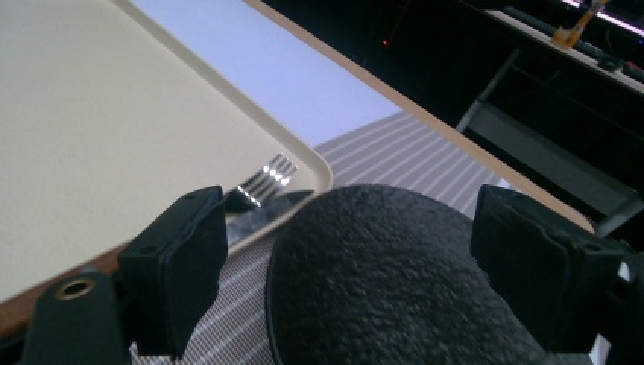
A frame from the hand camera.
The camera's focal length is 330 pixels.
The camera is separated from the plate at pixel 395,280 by 22 cm.
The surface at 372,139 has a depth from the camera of 36 cm.
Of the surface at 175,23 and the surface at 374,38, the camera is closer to the surface at 175,23.
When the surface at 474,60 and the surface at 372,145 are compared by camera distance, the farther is the surface at 474,60.
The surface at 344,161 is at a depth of 31 cm.
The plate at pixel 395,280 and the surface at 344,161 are 13 cm apart.
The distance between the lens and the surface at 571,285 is 6 cm.
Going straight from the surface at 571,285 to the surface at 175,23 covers 46 cm.
